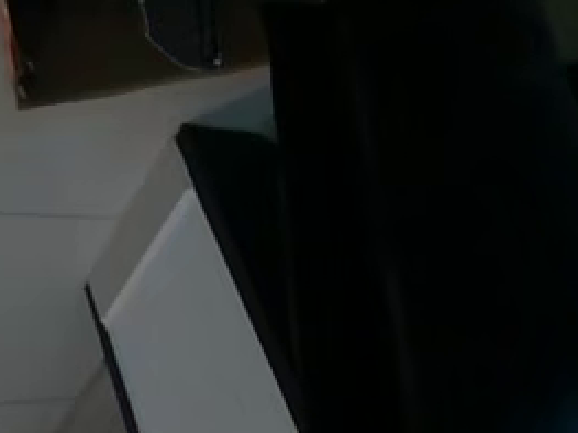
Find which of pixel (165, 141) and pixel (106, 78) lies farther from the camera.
pixel (165, 141)
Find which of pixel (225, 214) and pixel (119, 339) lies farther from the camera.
pixel (119, 339)
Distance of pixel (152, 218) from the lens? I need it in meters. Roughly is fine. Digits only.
1.07
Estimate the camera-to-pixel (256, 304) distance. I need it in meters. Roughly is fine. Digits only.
0.92
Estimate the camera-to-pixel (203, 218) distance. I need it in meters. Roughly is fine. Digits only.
1.00
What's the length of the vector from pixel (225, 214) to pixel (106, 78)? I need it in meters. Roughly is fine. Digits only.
0.28
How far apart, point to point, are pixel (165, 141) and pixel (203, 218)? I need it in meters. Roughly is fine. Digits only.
0.12
